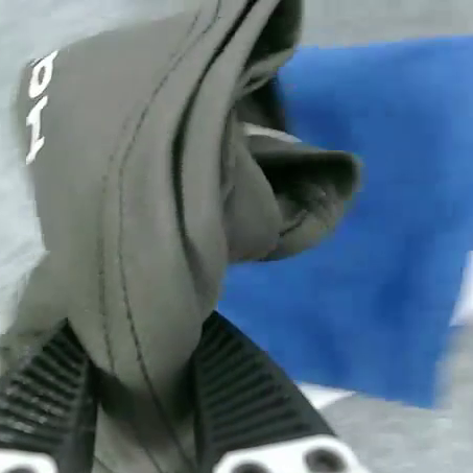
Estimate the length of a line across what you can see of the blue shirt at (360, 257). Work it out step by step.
True size: about 19.3 cm
Edge pixels: (327, 384), (418, 40)
Size in the image = sqrt((418 - 327)^2 + (384 - 40)^2) = 356 px
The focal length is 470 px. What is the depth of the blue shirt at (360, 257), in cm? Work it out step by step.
Distance = focal length * true size / size in the image = 470 * 19.3 / 356 = 25.5 cm
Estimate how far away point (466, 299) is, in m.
0.26
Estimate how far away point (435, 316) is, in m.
0.26
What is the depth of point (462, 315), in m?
0.27
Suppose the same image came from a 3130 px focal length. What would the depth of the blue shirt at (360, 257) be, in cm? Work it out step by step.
Distance = focal length * true size / size in the image = 3130 * 19.3 / 356 = 169.7 cm
